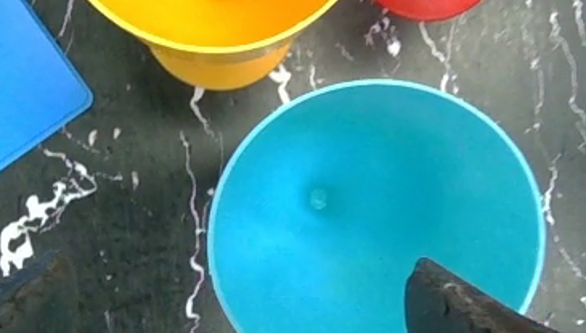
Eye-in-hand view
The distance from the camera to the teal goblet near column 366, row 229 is 27 centimetres.
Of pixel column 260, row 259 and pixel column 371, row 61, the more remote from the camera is pixel column 371, row 61.
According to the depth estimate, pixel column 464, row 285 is 12 centimetres from the camera.
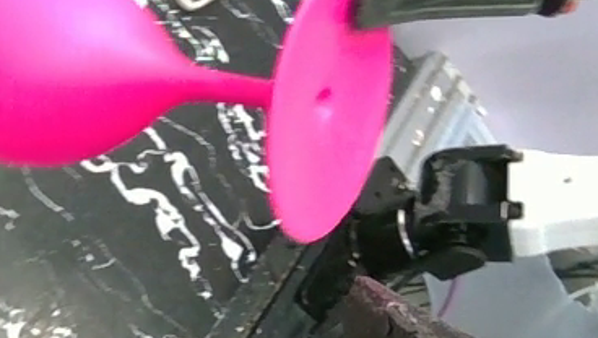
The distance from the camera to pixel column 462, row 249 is 54 centimetres.
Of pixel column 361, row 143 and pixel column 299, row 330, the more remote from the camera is pixel column 299, row 330.
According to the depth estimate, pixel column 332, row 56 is 20 centimetres from the camera.
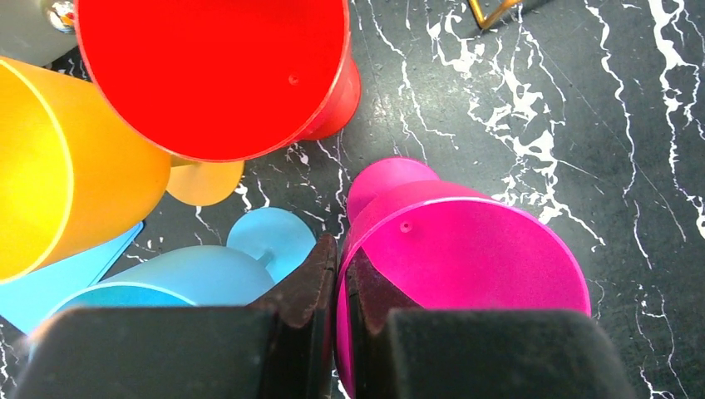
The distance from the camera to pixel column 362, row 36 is 26 centimetres.
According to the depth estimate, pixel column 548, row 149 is 26 centimetres from the camera.
